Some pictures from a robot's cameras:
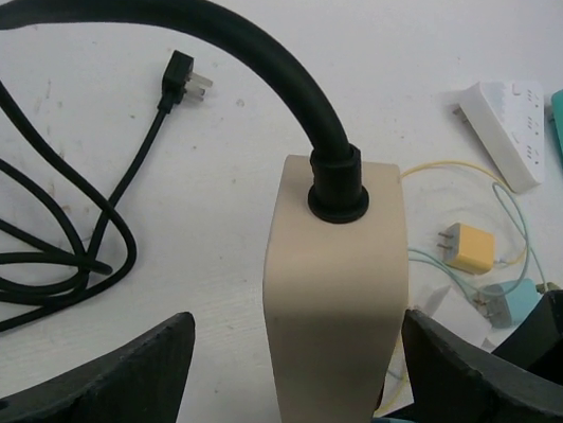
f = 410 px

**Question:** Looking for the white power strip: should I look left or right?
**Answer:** Right

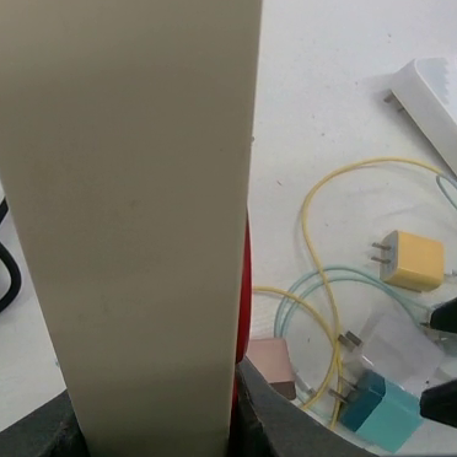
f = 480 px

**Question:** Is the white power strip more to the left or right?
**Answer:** Right

